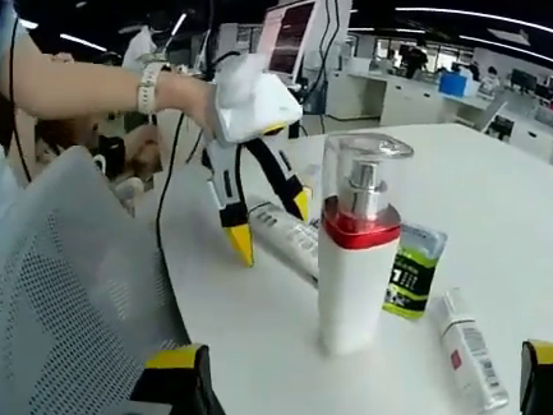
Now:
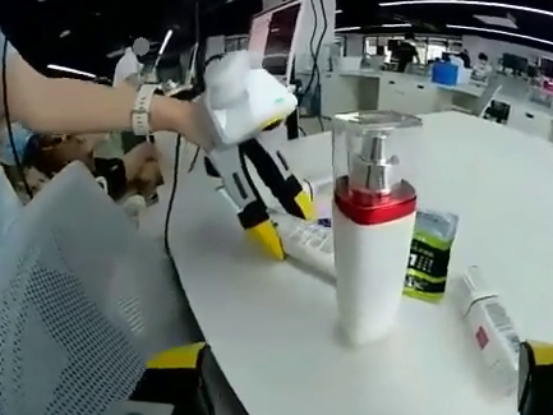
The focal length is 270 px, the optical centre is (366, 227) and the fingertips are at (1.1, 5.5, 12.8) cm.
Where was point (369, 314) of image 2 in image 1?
[348, 328]
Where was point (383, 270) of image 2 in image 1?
[364, 290]
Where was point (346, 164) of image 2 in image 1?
[336, 185]
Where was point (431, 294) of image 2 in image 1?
[411, 311]
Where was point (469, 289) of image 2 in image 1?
[448, 311]
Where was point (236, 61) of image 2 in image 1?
[246, 63]
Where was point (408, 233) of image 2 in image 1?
[390, 257]
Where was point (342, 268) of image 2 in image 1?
[325, 284]
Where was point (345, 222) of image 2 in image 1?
[330, 243]
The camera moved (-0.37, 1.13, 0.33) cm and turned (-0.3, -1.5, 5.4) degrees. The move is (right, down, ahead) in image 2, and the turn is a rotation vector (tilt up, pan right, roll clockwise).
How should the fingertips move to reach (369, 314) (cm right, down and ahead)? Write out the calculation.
Match in image 1: (348, 328)
Lens distortion: too large to triangulate
Estimated depth ≈ 17.4 cm
Right of the camera ≈ 0.2 cm
Down from the camera ≈ 5.8 cm
Offset = (right, down, depth) − fingertips = (0.2, 5.8, 17.4) − (1.1, 5.5, 12.8) = (-0.9, 0.3, 4.6) cm
Would the fingertips close on that exact spot? no
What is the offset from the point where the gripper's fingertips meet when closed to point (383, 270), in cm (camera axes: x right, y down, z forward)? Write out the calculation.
Match in image 1: (364, 290)
Lens distortion: small
With the camera's turn undone = (364, 290) rotated by (0.3, 1.5, -5.4) degrees = (377, 288)
Shift in y = 288 − 270 = 18 px
Pixels from centre = 288 − 227 = 61 px
Depth = (focal length × move down − pixels from centre × move ahead) ÷ shift = (270 × 1.13 − 61 × 0.33) ÷ 18 = (305.1 − 20.13) ÷ 18 = 284.97 ÷ 18 = 15.8 cm
Right of the camera = (x − centre x) × depth ÷ focal length = (383 − 366) × 15.8 ÷ 270 = 1.0 cm
Down from the camera = (y − centre y) × depth ÷ focal length = (270 − 227) × 15.8 ÷ 270 = 2.5 cm
Offset = (right, down, depth) − fingertips = (1.0, 2.5, 15.8) − (1.1, 5.5, 12.8) = (-0.1, -3.0, 3.0) cm
Would the fingertips close on that exact spot? no
